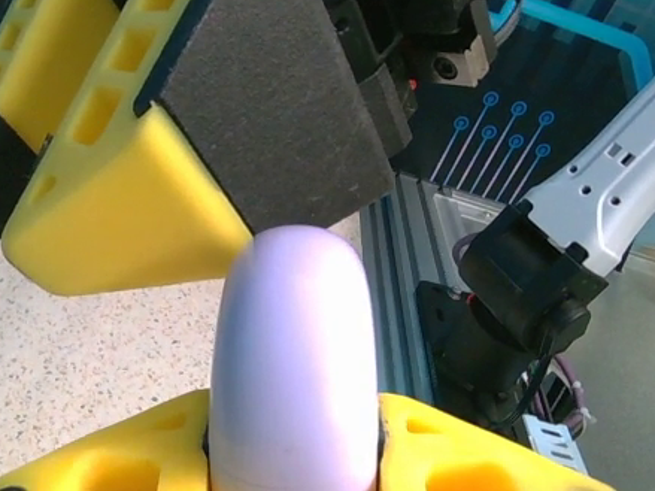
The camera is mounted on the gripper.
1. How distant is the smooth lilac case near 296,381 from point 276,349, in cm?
0.4 centimeters
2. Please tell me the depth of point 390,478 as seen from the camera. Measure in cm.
6.5 centimeters
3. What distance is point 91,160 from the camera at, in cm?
8.3 centimeters
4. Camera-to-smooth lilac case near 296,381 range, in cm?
6.4 centimeters
